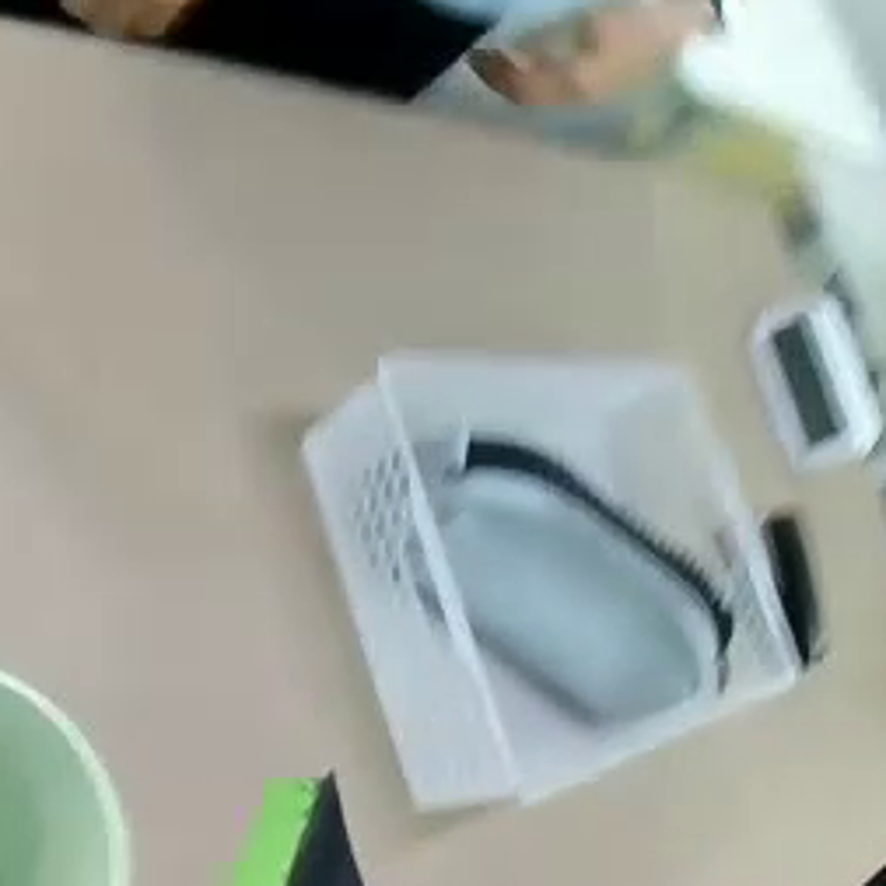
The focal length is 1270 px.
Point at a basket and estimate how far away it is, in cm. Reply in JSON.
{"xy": [478, 737], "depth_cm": 55.1}
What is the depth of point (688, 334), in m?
0.963
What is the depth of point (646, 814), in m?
0.706
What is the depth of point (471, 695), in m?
0.550
